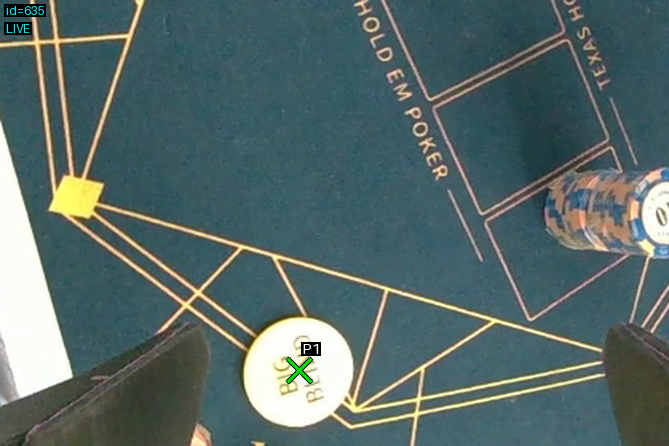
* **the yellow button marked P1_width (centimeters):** 5.1
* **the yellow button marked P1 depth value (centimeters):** 31.6
